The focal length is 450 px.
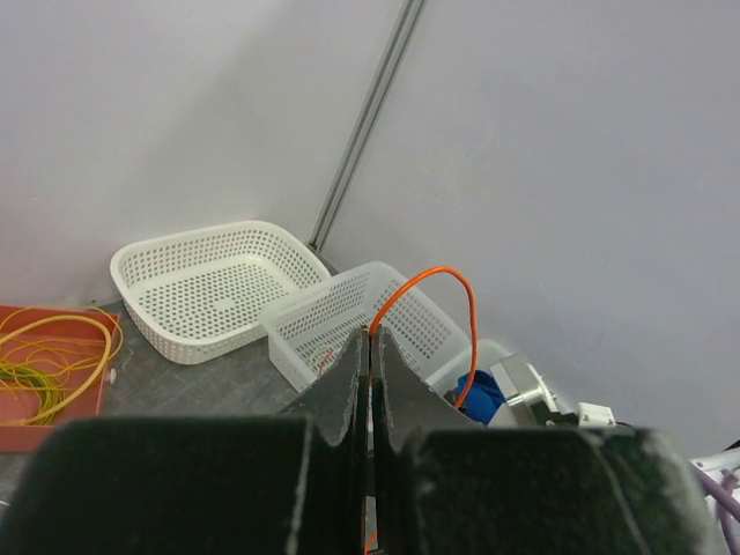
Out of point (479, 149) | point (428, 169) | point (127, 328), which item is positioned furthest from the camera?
point (428, 169)

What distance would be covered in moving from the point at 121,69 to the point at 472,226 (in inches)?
24.28

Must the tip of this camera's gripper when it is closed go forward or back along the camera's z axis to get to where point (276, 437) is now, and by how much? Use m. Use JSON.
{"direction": "back", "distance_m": 0.116}

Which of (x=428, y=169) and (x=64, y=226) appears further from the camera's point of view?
(x=428, y=169)

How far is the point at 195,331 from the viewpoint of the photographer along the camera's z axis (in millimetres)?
764

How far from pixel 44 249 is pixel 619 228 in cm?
86.8

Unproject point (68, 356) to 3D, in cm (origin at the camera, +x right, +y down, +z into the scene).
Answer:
(-44.1, 11.1, 64.2)

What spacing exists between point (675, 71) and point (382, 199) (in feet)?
1.835

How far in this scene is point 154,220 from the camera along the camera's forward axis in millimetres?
746

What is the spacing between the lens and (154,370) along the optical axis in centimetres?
68.4

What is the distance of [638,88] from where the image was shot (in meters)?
0.659

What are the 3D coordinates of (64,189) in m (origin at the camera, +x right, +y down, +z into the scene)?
(-0.420, -0.121, 0.601)

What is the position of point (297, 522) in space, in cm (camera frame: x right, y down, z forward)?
(-0.6, 1.8, 3.4)

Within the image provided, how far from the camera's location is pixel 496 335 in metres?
0.910

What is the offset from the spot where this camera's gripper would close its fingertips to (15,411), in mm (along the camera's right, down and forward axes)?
(-451, 146, 412)

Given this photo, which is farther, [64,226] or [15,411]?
[64,226]

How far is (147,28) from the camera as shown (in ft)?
1.796

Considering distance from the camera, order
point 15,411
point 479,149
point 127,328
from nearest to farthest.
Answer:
1. point 15,411
2. point 127,328
3. point 479,149

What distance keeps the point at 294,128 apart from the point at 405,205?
10.81 inches

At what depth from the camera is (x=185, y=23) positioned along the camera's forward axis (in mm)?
576

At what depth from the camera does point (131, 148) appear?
0.633 m

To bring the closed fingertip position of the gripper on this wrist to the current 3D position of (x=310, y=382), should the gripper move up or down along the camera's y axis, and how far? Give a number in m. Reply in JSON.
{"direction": "down", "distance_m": 0.130}

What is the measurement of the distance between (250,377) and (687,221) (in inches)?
28.26

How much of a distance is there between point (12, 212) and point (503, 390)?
63.5 cm

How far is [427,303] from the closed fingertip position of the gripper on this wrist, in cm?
77.6

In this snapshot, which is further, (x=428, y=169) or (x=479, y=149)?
(x=428, y=169)

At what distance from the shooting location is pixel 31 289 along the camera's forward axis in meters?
0.661
